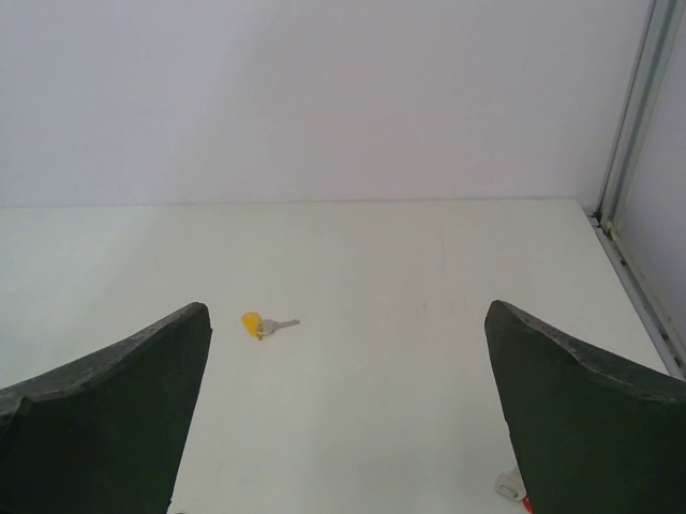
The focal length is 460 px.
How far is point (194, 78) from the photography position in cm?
69.7

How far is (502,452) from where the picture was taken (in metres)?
0.407

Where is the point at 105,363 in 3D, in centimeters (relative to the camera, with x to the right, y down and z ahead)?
(-4.8, 2.1, 9.3)

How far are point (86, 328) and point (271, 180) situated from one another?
0.358 meters

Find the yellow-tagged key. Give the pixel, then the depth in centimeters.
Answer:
(258, 322), 56.7 centimeters

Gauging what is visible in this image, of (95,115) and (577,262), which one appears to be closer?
(577,262)

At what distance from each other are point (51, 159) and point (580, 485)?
0.939 meters

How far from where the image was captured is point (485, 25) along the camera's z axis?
1.982ft

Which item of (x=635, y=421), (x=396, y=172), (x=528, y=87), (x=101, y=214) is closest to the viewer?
(x=635, y=421)

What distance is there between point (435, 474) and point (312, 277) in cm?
30.8

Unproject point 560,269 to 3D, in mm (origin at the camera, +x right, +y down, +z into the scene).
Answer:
(283, 16, 593)

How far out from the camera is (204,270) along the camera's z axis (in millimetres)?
671

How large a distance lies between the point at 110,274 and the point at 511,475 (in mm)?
592

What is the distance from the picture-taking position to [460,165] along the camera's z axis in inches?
28.48

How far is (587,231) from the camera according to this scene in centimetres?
65.1

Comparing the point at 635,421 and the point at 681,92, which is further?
the point at 681,92

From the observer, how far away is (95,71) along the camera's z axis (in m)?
0.708

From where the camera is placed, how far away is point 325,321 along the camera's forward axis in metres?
0.561
